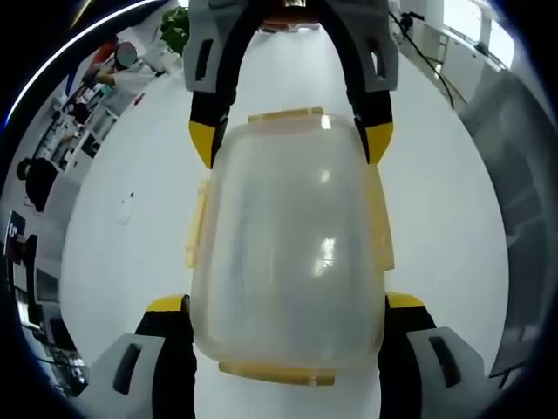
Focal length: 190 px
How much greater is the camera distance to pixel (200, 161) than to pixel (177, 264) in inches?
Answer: 2.2 inches
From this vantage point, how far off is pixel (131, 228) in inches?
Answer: 8.5 inches
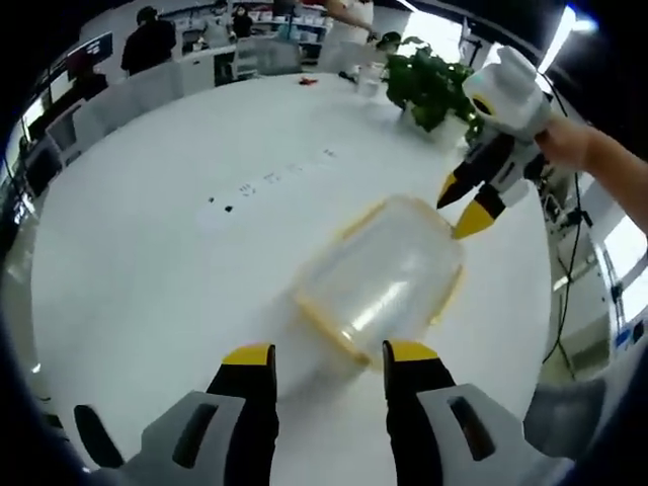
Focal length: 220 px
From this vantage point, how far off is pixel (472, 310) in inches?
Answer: 9.7 inches
